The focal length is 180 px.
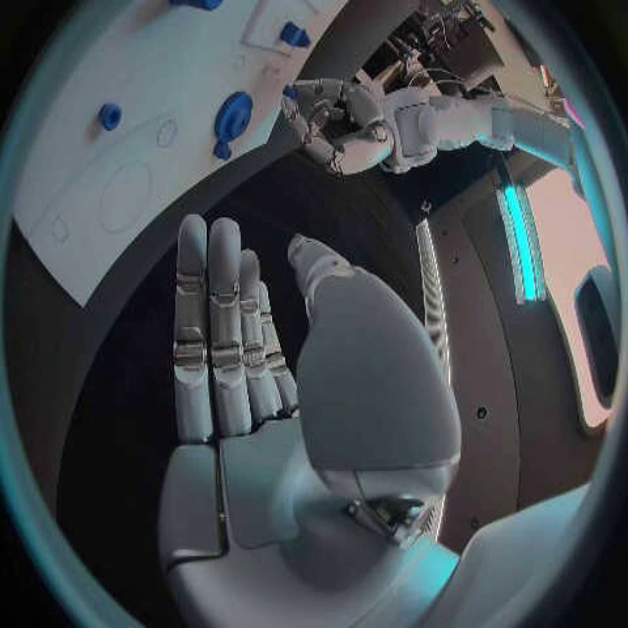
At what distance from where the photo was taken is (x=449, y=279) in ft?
5.828

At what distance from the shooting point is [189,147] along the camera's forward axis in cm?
13.8

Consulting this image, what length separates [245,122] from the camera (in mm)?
174

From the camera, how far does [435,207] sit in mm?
2303

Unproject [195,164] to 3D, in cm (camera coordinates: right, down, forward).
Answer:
(-14.9, -15.4, 16.8)

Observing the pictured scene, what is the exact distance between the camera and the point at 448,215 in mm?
2058

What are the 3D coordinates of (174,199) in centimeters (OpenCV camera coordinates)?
(-17.8, -11.9, 17.1)

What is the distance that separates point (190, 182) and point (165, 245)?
0.091m

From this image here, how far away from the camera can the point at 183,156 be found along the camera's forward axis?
0.459 feet

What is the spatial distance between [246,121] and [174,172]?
10.9 centimetres

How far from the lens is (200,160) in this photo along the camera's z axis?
172 mm

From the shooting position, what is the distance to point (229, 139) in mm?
176

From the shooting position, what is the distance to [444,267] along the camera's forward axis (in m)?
1.901

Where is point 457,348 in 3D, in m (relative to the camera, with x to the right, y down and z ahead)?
(1.511, 0.298, 1.424)
